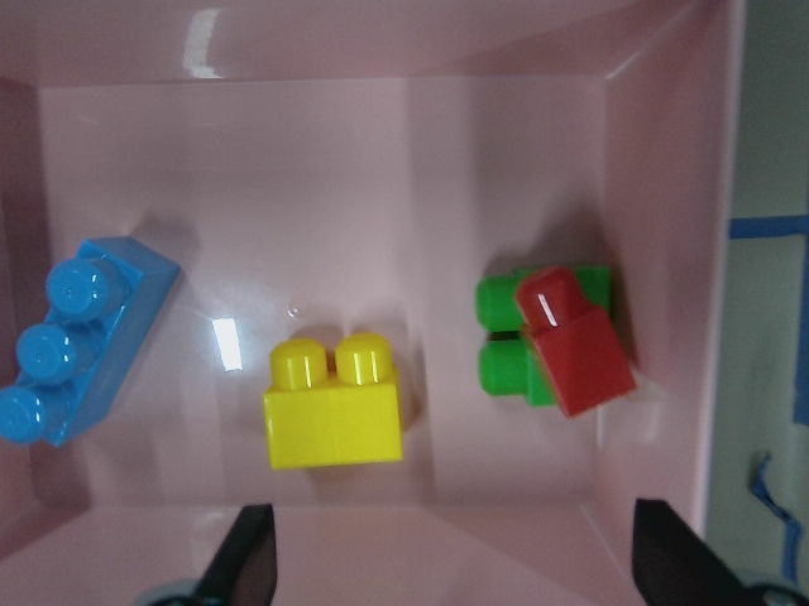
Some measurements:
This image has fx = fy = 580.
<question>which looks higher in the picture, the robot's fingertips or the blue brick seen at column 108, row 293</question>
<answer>The blue brick seen at column 108, row 293.</answer>
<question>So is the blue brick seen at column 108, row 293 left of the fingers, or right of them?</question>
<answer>Left.</answer>
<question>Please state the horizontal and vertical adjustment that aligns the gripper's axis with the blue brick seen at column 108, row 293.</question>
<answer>Left: 13.7 centimeters, up: 5.5 centimeters.</answer>
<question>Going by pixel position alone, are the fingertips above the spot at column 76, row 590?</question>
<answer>Yes.</answer>
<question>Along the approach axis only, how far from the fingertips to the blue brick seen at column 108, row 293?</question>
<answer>8.9 centimeters.</answer>
